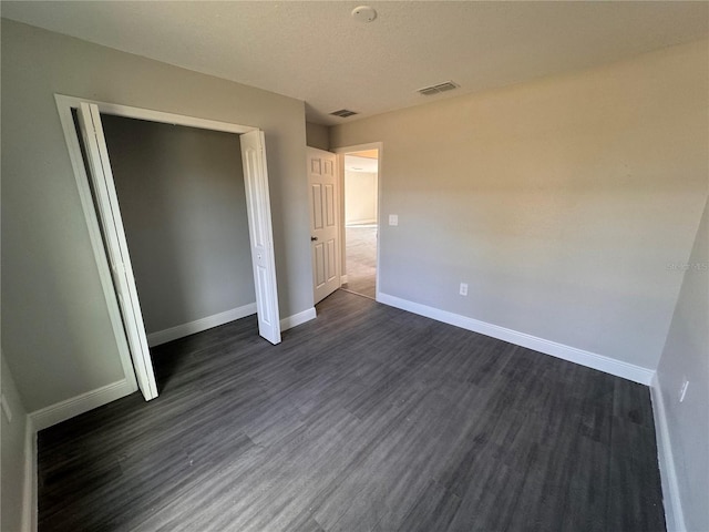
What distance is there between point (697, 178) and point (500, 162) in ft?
4.39

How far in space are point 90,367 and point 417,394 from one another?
2501mm

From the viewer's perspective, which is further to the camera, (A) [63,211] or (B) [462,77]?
(B) [462,77]

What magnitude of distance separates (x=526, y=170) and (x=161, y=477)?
143 inches

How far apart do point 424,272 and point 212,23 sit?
3.02 meters

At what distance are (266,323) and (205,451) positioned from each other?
1.38m

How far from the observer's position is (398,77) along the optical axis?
2.45 m

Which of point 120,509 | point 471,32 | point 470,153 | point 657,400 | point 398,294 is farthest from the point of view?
point 398,294

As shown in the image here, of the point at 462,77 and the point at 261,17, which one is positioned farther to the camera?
the point at 462,77

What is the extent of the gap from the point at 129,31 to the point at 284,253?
2068mm

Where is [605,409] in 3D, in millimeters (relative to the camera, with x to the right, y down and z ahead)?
(1873, 1071, 2133)

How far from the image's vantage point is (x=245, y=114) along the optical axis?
2.68 m

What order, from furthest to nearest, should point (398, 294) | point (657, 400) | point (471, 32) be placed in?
point (398, 294), point (657, 400), point (471, 32)

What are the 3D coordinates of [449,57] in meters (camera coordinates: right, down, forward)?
(0.69, -1.53, 2.09)

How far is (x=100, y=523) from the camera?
1416 mm

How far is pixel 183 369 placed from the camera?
8.60 feet

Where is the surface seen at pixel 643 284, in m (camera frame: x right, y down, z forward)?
(2.31, 0.15, 2.29)

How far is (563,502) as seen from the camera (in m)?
1.50

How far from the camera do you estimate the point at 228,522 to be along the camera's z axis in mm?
1412

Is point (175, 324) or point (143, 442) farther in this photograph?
point (175, 324)

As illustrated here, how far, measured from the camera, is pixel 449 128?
3111 millimetres

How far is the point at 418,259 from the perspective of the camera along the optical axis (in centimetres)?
368

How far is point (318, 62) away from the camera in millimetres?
2166
